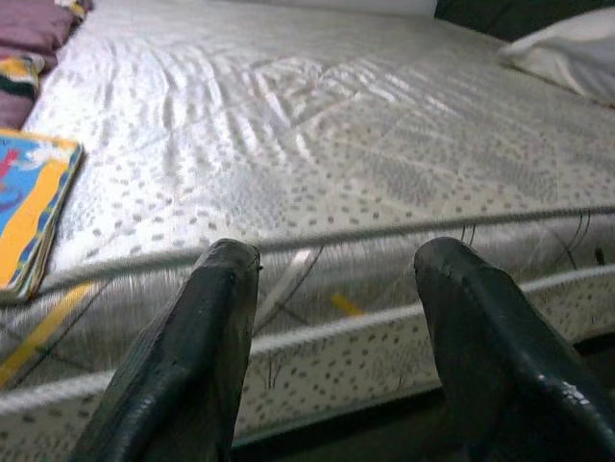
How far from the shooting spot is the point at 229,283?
0.238ft

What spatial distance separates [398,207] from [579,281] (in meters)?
0.214

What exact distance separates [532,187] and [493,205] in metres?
0.077

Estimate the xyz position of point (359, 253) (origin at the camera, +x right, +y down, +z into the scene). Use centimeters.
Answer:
(4.0, 2.1, 30.2)

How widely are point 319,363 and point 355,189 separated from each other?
158mm

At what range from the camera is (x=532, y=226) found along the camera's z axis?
362mm

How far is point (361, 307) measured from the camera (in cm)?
31.0

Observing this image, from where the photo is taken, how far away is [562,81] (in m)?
0.859

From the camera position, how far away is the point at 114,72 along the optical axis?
57.6 centimetres

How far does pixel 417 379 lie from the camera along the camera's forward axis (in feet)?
1.318

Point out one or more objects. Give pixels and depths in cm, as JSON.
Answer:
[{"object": "mattress", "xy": [317, 144], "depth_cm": 44.0}]

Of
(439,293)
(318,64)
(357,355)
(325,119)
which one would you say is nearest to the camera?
(439,293)

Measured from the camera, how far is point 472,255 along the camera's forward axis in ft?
0.283

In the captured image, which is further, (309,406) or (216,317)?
(309,406)

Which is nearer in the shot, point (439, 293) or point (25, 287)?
point (439, 293)

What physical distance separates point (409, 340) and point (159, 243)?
8.90 inches

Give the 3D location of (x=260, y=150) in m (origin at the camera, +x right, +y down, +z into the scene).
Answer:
(-0.050, -0.080, 0.414)

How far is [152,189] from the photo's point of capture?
333 mm
